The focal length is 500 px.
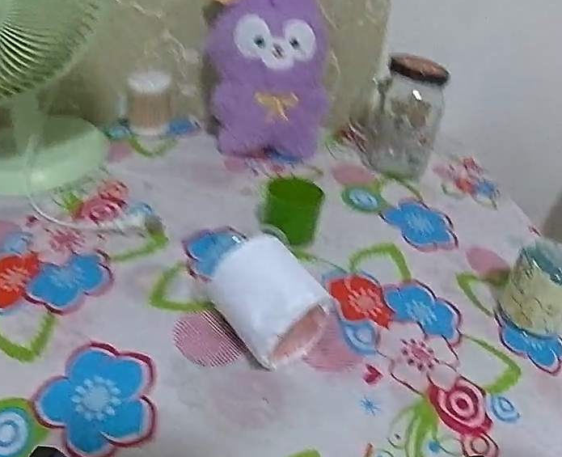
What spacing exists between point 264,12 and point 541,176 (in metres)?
0.596

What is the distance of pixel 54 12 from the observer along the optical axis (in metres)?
0.361

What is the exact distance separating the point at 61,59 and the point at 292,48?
0.258 metres

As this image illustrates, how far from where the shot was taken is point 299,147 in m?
0.591

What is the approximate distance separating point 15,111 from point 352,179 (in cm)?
39.0

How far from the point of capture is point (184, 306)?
0.376 metres

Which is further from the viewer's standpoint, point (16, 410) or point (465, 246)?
point (465, 246)

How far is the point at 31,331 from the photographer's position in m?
0.332

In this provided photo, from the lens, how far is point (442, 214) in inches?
21.58

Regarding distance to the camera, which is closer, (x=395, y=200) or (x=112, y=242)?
(x=112, y=242)

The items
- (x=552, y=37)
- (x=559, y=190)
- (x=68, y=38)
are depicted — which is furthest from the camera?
(x=559, y=190)

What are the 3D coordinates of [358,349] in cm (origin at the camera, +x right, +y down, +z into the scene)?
(5.9, 9.0, 36.4)

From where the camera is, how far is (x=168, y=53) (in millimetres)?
598

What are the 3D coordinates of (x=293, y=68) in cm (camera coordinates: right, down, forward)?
(1.5, -18.4, 54.8)

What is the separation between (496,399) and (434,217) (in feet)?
0.796

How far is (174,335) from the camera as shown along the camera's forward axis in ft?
1.149

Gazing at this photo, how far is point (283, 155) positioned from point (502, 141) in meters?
0.416

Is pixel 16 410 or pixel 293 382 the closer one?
pixel 16 410

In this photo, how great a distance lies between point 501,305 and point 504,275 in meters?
0.060

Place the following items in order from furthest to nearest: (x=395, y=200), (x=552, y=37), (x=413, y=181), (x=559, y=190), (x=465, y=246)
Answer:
(x=559, y=190) > (x=552, y=37) > (x=413, y=181) > (x=395, y=200) > (x=465, y=246)

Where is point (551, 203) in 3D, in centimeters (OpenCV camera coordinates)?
(53.1, -6.8, 88.1)

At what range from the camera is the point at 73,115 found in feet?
2.010

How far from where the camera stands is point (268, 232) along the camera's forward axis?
1.502ft
